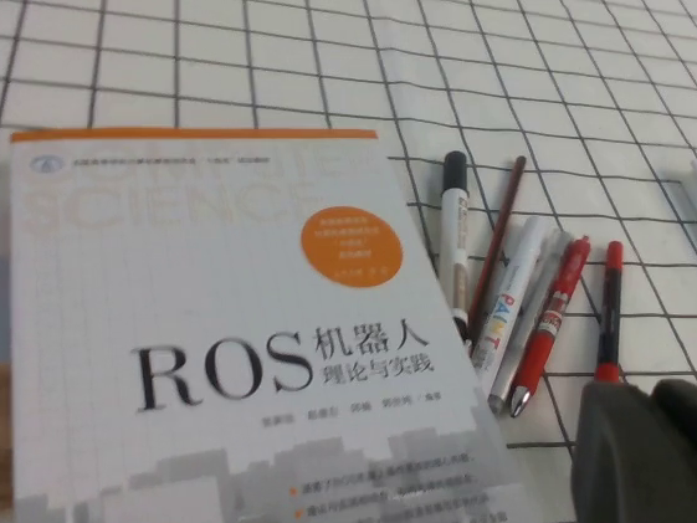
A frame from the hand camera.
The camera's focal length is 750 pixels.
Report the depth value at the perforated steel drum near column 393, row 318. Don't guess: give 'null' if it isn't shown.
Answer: null
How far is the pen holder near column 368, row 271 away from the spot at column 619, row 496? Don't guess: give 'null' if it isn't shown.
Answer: null
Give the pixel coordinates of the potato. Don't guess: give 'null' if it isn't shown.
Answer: null
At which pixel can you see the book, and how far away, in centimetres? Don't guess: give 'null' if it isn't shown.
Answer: column 211, row 343, 30.8 cm
